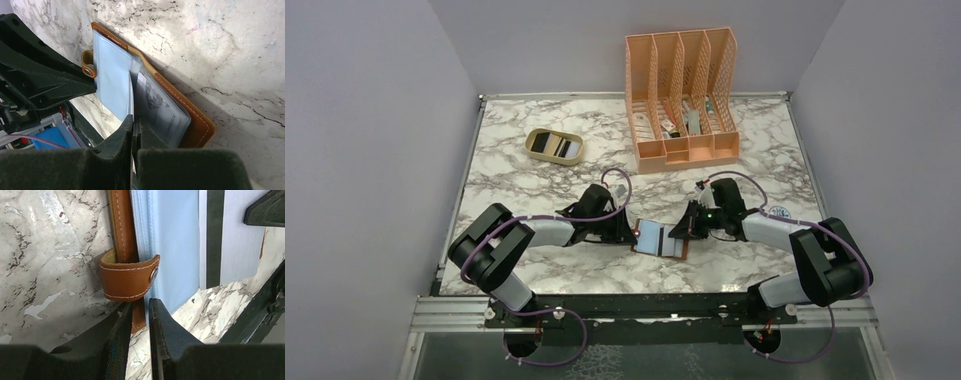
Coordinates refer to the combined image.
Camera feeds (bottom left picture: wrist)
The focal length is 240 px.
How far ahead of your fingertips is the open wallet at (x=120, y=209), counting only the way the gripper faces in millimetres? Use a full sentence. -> The gripper's remaining advance to be level with the open wallet at (x=120, y=209) is 19mm.
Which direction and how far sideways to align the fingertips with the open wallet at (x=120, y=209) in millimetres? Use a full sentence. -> Relative to the jaws, the side-to-side position of the open wallet at (x=120, y=209) is 8mm left.
